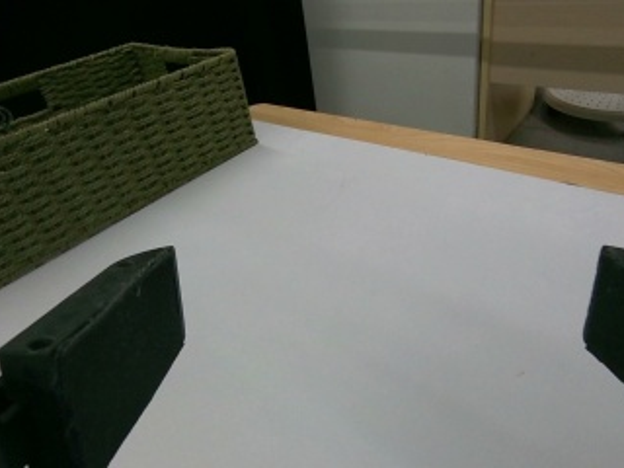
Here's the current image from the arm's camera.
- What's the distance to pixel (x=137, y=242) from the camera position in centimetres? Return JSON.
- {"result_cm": 43.1}
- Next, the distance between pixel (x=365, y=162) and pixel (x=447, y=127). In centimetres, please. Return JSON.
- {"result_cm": 121.7}
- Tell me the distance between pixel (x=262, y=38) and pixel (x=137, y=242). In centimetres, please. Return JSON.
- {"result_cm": 126.4}
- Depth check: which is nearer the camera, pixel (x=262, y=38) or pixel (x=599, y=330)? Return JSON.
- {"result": "pixel (x=599, y=330)"}
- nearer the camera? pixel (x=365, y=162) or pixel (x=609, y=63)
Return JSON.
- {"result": "pixel (x=365, y=162)"}
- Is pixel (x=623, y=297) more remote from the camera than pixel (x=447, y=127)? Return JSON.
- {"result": false}
